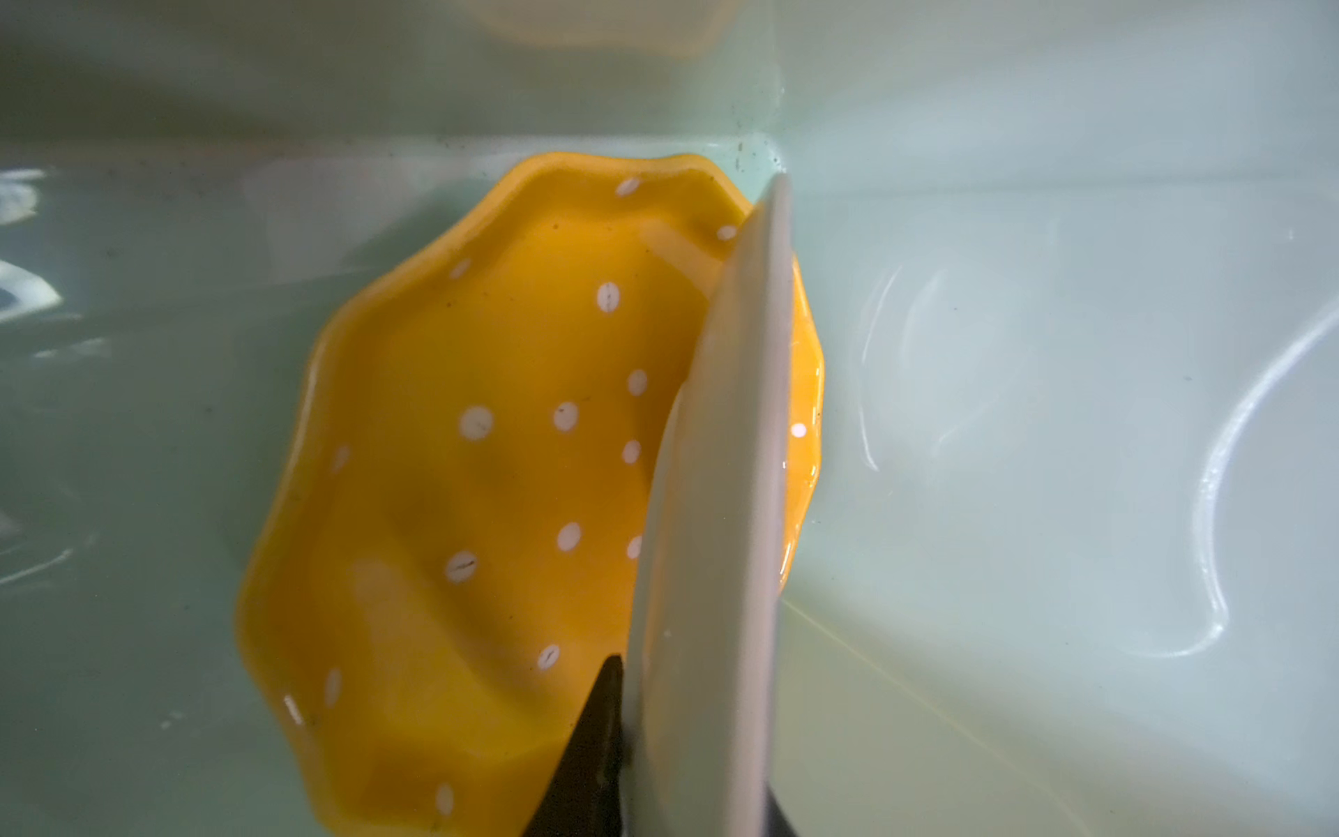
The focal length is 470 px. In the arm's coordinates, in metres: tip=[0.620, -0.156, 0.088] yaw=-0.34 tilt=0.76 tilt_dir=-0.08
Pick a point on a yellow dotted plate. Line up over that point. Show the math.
Yellow dotted plate: pixel (434, 608)
Where the gripper would land: (526, 563)
Gap right in the image ≈ -0.024 m
Gap up in the image ≈ -0.001 m
Image right, in the arm's axes = (cos(yaw), sin(yaw)) = (cos(-0.34), sin(-0.34)) = (0.943, -0.333)
Image up, in the arm's axes = (-sin(yaw), cos(yaw)) = (0.333, 0.943)
Move = gap right × image right + gap up × image up = -0.024 × (0.943, -0.333) + (-0.001) × (0.333, 0.943) = (-0.023, 0.007) m
New position = tip + move = (0.620, -0.156) + (-0.023, 0.007) = (0.597, -0.149) m
Distance to move = √((-0.023)² + 0.007²) = 0.024 m
Lined up to begin with (within 0.02 m)? 0.024 ≥ 0.02, so no
